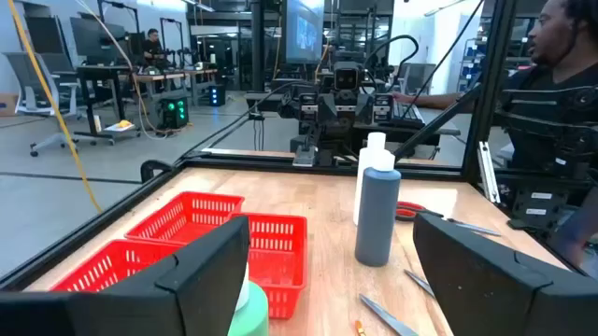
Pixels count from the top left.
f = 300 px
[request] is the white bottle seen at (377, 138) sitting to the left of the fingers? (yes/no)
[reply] no
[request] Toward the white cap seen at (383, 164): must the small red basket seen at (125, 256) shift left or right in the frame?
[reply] right
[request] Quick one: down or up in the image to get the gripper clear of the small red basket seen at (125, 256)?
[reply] up
